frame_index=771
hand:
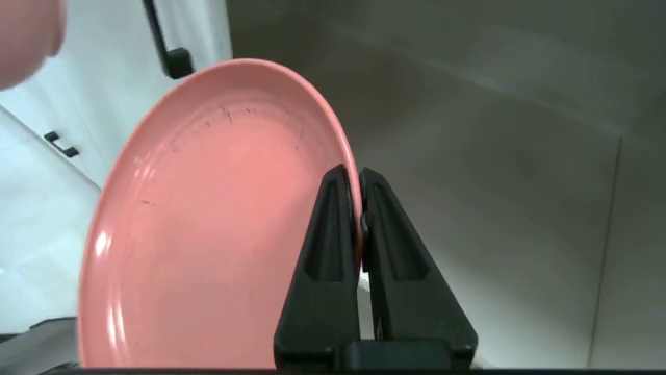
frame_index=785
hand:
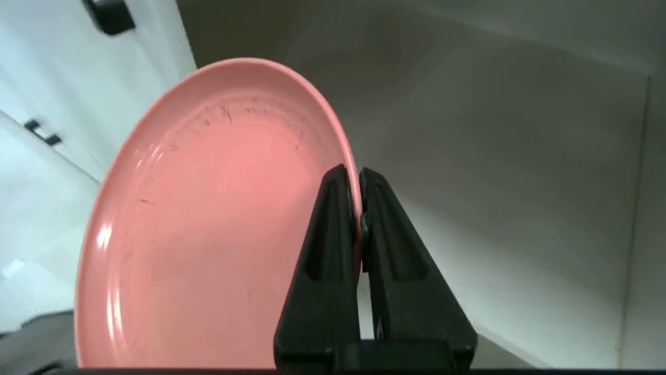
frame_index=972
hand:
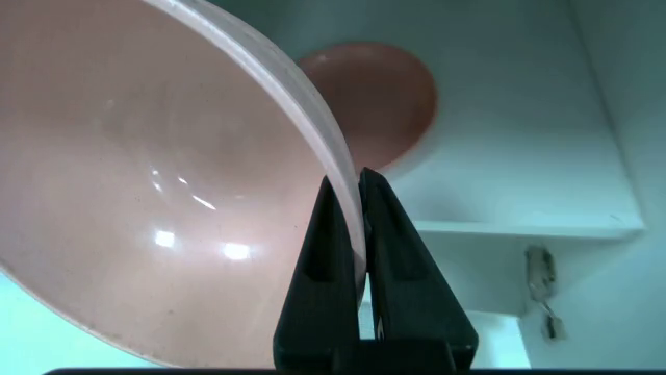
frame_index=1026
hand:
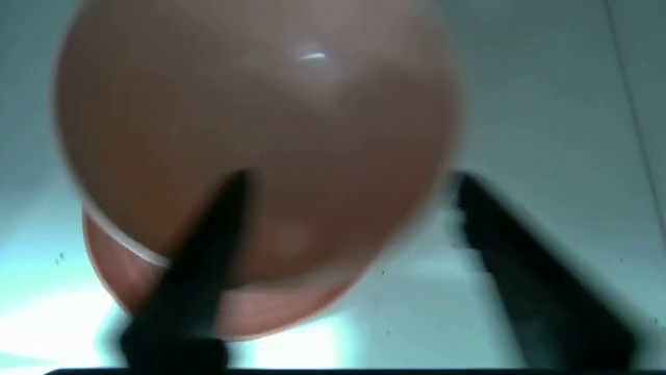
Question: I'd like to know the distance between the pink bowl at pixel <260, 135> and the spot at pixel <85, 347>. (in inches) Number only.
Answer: 5.1

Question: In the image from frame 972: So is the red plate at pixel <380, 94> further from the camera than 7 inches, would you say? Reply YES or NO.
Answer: YES.

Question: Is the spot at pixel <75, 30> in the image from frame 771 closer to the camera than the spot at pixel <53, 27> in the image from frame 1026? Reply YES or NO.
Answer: NO.

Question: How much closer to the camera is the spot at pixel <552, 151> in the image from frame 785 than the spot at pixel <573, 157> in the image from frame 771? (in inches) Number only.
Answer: 3.9

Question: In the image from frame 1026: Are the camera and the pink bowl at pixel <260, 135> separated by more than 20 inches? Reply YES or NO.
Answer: NO.

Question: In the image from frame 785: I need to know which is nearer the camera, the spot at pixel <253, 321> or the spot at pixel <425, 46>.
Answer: spot at pixel <253, 321>

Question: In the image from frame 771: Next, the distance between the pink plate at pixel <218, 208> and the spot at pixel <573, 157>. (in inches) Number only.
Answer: 19.4

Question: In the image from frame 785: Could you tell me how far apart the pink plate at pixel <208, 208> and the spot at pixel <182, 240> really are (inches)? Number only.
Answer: 0.9

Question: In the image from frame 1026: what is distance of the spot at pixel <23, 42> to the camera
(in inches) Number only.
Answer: 8.9

